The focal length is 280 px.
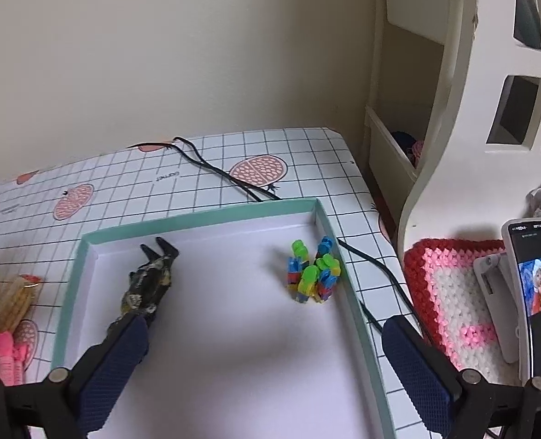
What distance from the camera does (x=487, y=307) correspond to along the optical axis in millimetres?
201

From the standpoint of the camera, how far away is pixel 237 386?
0.17 metres

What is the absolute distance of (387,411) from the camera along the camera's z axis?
126mm

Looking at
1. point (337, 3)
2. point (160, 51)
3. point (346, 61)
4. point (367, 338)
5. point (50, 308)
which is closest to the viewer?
point (367, 338)

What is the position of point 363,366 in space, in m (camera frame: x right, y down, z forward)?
(0.062, 0.096, 0.161)

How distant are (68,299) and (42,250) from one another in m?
0.13

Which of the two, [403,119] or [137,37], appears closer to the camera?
[137,37]

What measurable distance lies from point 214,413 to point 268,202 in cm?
17.2

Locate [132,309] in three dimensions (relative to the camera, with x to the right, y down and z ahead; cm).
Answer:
(-9.7, 6.3, 17.6)

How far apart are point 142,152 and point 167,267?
255 millimetres

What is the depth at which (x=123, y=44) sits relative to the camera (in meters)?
0.34

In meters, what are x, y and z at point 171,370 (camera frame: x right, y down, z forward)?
(-0.070, 0.107, 0.173)

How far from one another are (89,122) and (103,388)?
508 mm

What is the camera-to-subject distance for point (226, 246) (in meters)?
0.25

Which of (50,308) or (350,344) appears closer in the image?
(350,344)

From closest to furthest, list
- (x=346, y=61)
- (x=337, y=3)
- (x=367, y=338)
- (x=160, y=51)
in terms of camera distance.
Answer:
(x=367, y=338)
(x=337, y=3)
(x=160, y=51)
(x=346, y=61)

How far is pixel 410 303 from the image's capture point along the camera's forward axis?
0.20 meters

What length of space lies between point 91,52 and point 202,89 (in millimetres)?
207

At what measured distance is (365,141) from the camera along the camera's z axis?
47.6 cm

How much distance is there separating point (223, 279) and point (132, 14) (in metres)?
0.40

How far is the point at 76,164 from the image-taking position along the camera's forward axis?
1.260 ft

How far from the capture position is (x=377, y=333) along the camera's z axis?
0.627ft

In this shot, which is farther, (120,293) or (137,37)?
(137,37)
